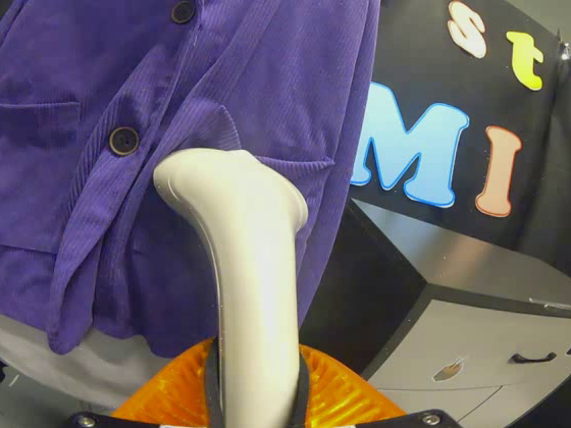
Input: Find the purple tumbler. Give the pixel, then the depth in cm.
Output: The camera can't see the purple tumbler from here.
Input: Check whether the camera can see a purple corduroy jacket.
Output: Yes
Input: Guess how far the garment steamer is from the lens.
Output: 12.5 centimetres
Input: Find a grey cabinet. Give the pixel, then the depth in cm.
Output: column 491, row 310, 26.2 centimetres
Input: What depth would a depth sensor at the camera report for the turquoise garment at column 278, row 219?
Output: There isn't a turquoise garment in this view.
Input: Based on this photo, what's the distance between point column 94, row 17 and point column 324, row 124?
Output: 21.9 centimetres
